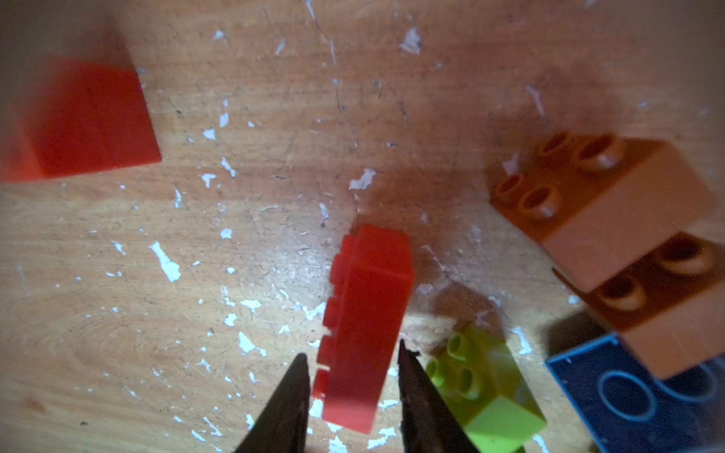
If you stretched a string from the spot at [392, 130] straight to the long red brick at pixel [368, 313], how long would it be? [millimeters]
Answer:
Around 59mm, point to point.
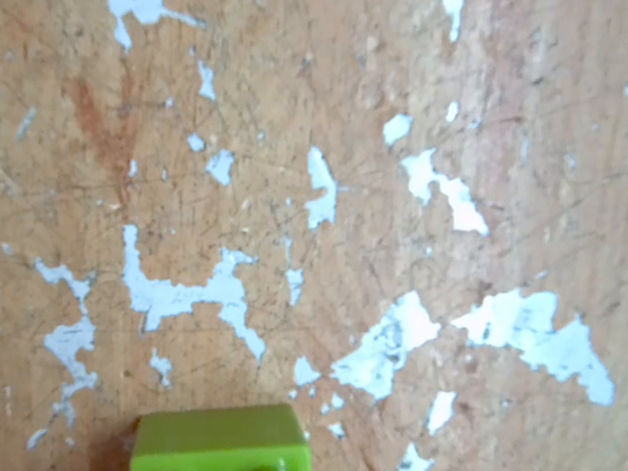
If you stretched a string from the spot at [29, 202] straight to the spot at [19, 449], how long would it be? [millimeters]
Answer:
Around 47mm, point to point.
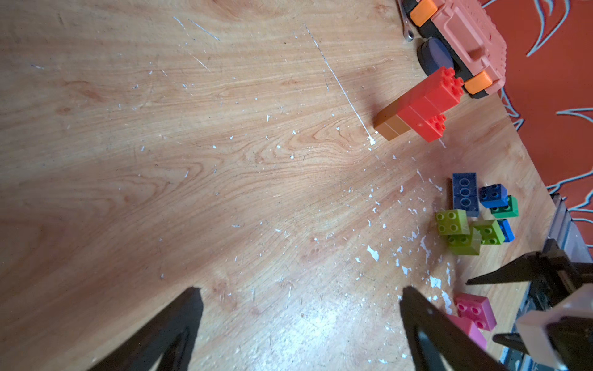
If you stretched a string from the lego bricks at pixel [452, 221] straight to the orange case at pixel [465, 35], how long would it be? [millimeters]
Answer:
Around 381mm, point to point.
